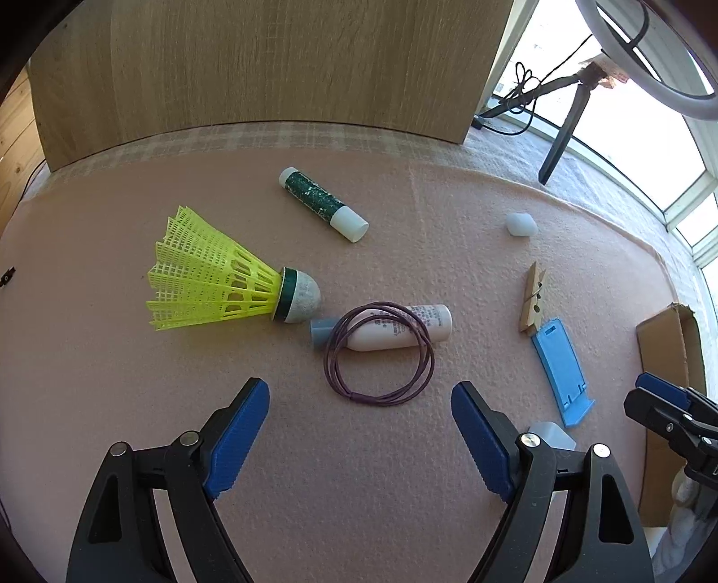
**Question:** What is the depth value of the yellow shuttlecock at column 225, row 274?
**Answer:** The yellow shuttlecock at column 225, row 274 has a depth from the camera of 4.1 inches.

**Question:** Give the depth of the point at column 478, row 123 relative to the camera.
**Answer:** Looking through the camera, the point at column 478, row 123 is about 10.6 inches away.

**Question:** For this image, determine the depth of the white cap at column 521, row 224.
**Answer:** In this image, the depth of the white cap at column 521, row 224 is roughly 7.6 inches.

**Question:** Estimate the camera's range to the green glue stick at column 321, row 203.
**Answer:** The distance from the camera to the green glue stick at column 321, row 203 is 6.3 inches.

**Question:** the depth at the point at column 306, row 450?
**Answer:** The z-distance from the camera to the point at column 306, row 450 is 4.7 inches.

